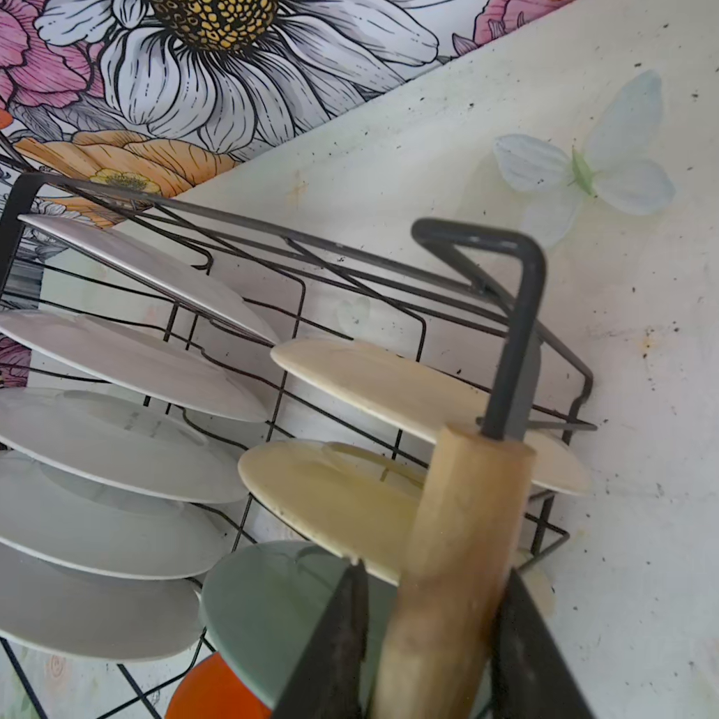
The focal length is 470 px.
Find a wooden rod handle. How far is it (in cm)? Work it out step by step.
Location: (475, 490)
Edge pixels: (404, 569), (503, 594)
Size in the image = sqrt((503 - 404)^2 + (594 - 569)^2) = 102 px
True size: about 1.7 cm
Distance from the camera = focal length * true size / size in the image = 470 * 1.7 / 102 = 7.8 cm
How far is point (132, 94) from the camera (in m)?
0.39
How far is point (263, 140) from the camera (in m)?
0.45
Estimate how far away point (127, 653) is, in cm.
27.5
